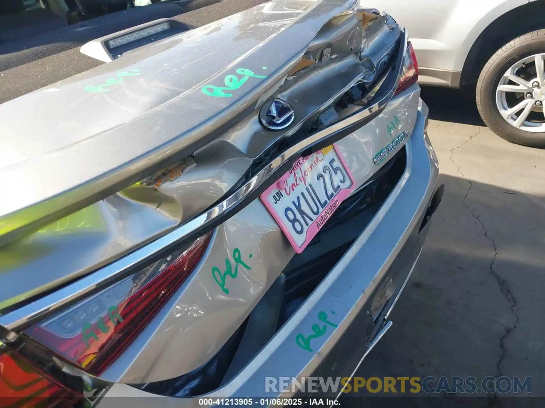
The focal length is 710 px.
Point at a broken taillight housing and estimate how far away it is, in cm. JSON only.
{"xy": [116, 311], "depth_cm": 145.6}
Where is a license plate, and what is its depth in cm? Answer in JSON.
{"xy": [308, 195], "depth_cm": 183.9}
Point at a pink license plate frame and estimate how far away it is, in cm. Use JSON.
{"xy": [299, 178], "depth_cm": 181.3}
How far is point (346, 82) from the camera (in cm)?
197.1
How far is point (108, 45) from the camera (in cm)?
206.2
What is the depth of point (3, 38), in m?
2.279
